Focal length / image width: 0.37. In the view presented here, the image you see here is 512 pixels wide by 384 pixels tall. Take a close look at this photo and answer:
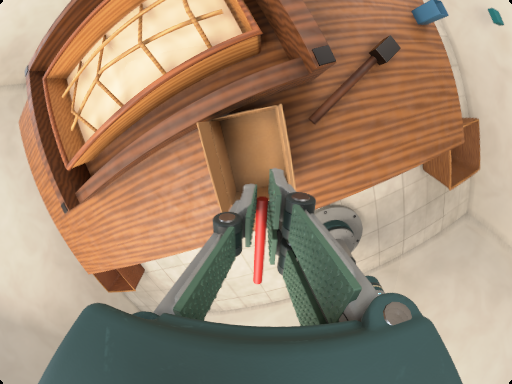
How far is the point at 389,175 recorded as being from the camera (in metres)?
0.53

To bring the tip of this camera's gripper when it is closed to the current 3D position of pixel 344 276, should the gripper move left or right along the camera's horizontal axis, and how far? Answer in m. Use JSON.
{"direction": "right", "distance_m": 0.024}

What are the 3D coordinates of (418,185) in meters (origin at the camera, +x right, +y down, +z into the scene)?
(1.425, -0.057, 1.251)

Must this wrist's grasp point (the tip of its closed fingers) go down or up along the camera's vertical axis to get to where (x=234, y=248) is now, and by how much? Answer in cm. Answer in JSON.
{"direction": "down", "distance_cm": 2.3}

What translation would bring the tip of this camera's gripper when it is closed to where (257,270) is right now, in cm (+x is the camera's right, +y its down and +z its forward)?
(-0.4, 8.3, 4.4)

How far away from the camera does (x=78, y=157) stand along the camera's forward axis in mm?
406

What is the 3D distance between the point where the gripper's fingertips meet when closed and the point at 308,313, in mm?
108

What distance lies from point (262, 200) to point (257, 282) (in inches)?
4.57

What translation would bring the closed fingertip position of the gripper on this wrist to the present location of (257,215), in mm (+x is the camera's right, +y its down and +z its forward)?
(-4, 11, 18)

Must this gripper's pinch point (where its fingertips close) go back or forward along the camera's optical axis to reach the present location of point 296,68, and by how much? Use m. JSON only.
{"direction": "forward", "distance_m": 0.161}

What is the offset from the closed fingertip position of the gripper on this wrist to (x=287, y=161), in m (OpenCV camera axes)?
(0.066, -0.083, 0.256)

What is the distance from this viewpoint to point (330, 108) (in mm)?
451

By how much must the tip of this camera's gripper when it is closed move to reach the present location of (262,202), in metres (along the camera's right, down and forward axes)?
(0.000, -0.003, 0.010)

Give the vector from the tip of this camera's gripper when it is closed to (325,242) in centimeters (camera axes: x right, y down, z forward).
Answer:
(2.3, 0.8, -10.1)

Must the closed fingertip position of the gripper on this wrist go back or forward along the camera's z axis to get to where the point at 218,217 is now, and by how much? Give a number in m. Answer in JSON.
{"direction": "back", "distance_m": 0.051}

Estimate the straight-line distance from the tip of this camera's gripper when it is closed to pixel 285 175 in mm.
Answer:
384

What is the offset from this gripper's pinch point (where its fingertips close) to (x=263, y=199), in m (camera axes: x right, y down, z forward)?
(0.002, -0.005, 0.013)

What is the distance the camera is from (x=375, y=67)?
0.41 meters
